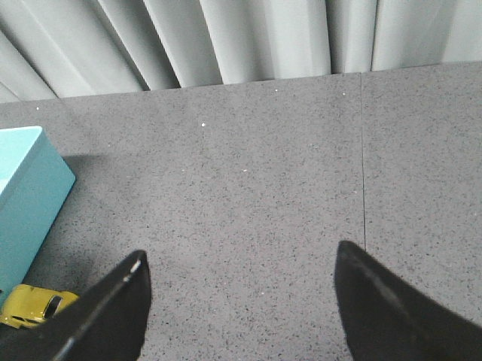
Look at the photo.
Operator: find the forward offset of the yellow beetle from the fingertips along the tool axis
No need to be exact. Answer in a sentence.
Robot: It's 23 cm.
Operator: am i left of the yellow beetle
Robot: nope
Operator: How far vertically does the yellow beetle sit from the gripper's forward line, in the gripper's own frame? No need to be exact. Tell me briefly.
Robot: Should be 21 cm down.
